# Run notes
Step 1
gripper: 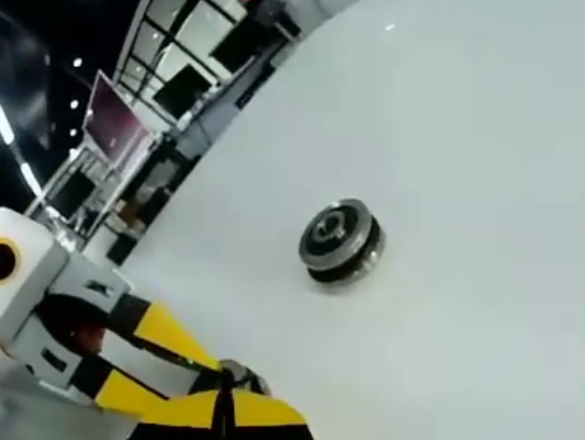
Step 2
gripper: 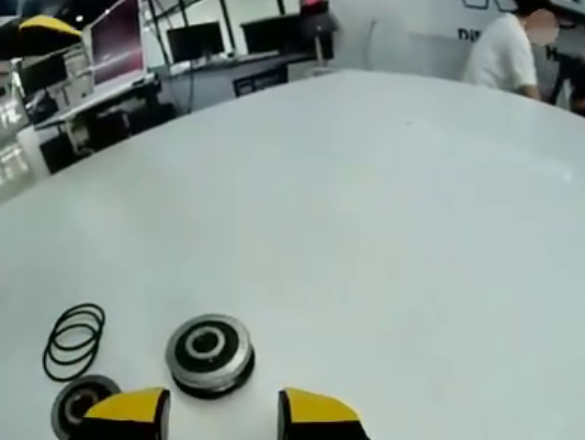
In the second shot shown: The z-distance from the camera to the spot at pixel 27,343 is 0.154 m.
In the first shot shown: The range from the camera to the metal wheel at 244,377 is 0.125 m.
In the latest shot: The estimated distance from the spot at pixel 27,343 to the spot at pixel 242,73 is 2.148 m.
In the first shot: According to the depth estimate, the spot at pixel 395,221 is 0.161 m from the camera.
